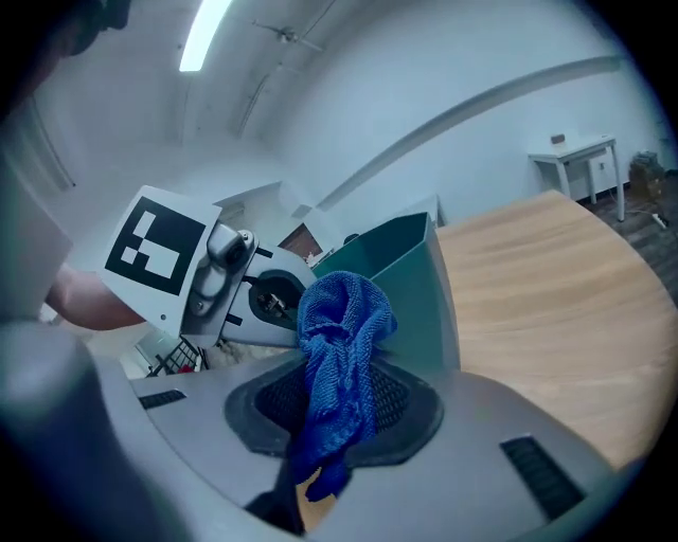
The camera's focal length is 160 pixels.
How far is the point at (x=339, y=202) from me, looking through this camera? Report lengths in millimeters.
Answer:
2500 millimeters.
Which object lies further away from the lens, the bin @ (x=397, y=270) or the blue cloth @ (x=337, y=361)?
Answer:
The bin.
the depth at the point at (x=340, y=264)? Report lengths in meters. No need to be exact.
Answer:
0.27 meters.
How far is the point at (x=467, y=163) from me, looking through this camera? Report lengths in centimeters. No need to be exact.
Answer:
130 centimeters.
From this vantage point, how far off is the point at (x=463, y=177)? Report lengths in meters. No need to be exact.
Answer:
1.40 meters.
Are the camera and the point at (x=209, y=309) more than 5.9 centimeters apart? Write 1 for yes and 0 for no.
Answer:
1
